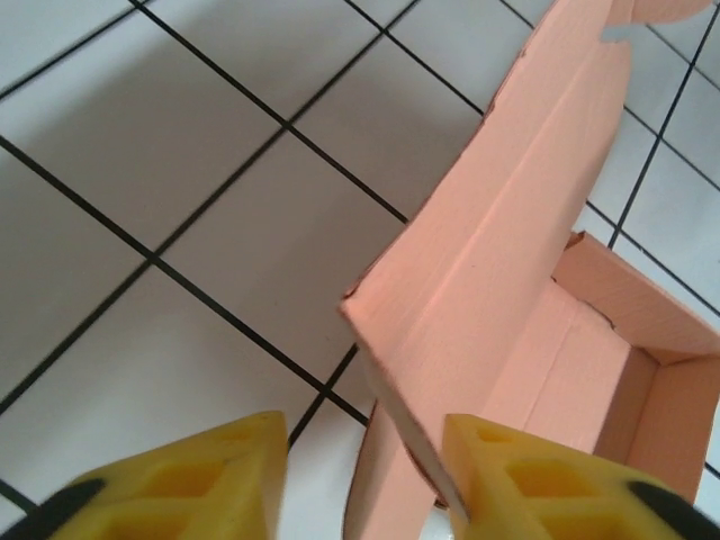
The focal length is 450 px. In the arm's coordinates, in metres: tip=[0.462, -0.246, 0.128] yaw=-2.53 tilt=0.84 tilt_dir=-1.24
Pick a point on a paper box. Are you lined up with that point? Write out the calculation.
Paper box: pixel (583, 357)
Where the gripper would land if lowered straight down: (286, 431)
Gap right in the picture ≈ 0.169 m
Gap up in the picture ≈ 0.040 m
Picture right, in the arm's axes = (cos(yaw), sin(yaw)) = (cos(-2.53), sin(-2.53)) = (-0.819, -0.574)
Picture up, in the arm's axes = (-sin(yaw), cos(yaw)) = (0.574, -0.819)
Move = gap right × picture right + gap up × picture up = 0.169 × (-0.819, -0.574) + 0.040 × (0.574, -0.819) = (-0.115, -0.130) m
New position = tip + move = (0.462, -0.246) + (-0.115, -0.130) = (0.347, -0.376) m
Length of the move = √((-0.115)² + (-0.130)²) = 0.174 m
Lined up (within 0.02 m)? 0.174 ≥ 0.02, so no
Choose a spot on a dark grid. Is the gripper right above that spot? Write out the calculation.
Dark grid: pixel (120, 289)
Where the gripper would land if lowered straight down: (286, 431)
Gap right in the picture ≈ -0.076 m
Gap up in the picture ≈ 0.058 m
Picture right, in the arm's axes = (cos(yaw), sin(yaw)) = (cos(-2.53), sin(-2.53)) = (-0.819, -0.574)
Picture up, in the arm's axes = (-sin(yaw), cos(yaw)) = (0.574, -0.819)
Move = gap right × picture right + gap up × picture up = -0.076 × (-0.819, -0.574) + 0.058 × (0.574, -0.819) = (0.096, -0.004) m
New position = tip + move = (0.462, -0.246) + (0.096, -0.004) = (0.558, -0.250) m
Length of the move = √(0.096² + (-0.004)²) = 0.096 m
Lined up (within 0.02 m)? 0.096 ≥ 0.02, so no
